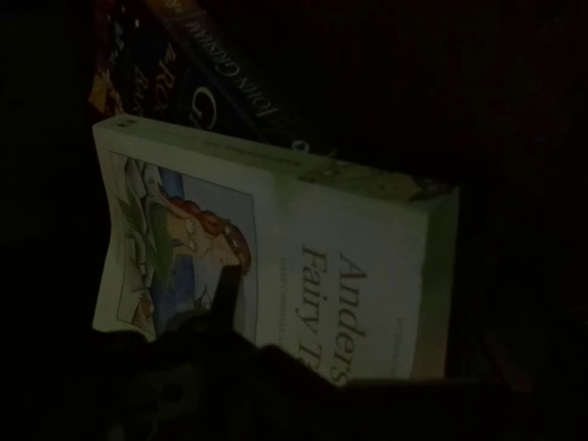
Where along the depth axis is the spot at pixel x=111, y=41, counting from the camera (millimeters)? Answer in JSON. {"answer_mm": 284}
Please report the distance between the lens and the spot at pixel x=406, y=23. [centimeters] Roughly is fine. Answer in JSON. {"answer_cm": 17}
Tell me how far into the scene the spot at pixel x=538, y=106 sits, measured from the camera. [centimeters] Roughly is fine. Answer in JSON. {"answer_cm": 15}
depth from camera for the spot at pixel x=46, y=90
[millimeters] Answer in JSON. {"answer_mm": 323}
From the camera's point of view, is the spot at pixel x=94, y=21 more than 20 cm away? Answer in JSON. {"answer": true}
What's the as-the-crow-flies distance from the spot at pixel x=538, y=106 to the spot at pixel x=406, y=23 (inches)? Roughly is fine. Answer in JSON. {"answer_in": 2}
